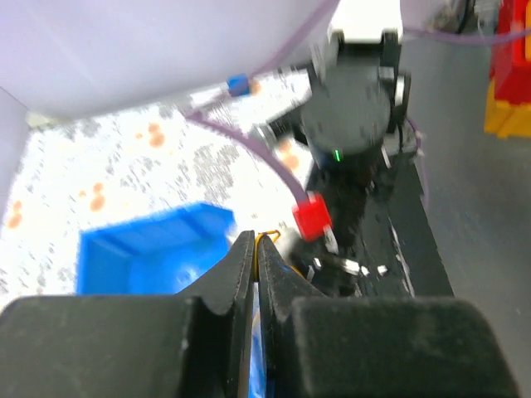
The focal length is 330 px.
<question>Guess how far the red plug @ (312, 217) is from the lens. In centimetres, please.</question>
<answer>Close to 19.9 centimetres.</answer>
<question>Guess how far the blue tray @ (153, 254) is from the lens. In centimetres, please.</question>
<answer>Close to 58.4 centimetres.</answer>
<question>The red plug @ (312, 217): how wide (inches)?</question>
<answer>Best guess: 0.8 inches.</answer>
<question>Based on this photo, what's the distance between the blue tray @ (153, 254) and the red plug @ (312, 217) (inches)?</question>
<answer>Around 17.8 inches.</answer>
